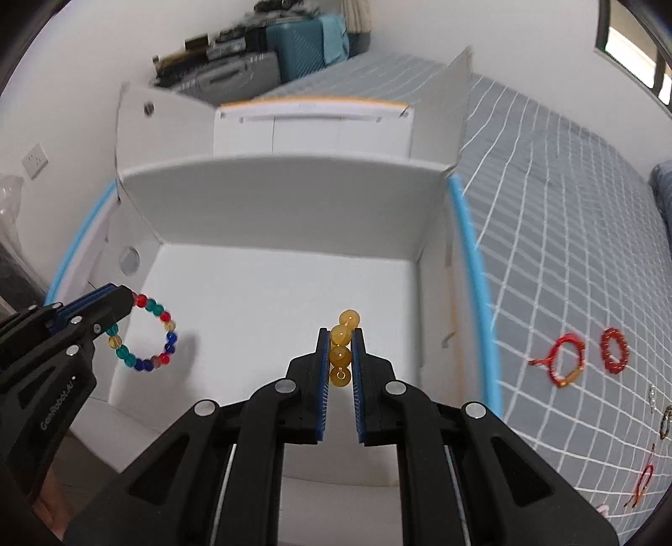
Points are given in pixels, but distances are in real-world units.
As the crow flies, point (x=219, y=477) to point (x=295, y=308) is 7.7in.
The camera sees point (x=184, y=299) at a depth of 9.8in.
Point (x=353, y=198) lies at roughly 8.3in from the camera.
Seen from the camera, point (x=282, y=243) lies at a depth of 10.7in.
Along the camera's viewing axis, point (x=295, y=308) is 9.6in out.
